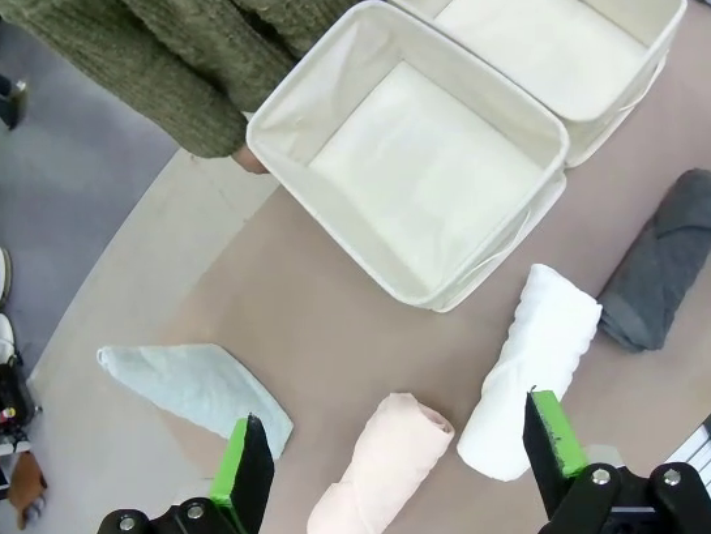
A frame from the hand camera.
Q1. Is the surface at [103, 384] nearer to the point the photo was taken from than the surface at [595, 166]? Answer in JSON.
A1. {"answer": false}

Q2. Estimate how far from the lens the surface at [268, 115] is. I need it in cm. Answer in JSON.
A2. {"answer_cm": 50.8}

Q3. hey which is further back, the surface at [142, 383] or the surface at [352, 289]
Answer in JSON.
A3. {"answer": "surface at [352, 289]"}

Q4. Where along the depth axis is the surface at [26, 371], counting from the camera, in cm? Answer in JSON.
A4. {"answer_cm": 223.5}

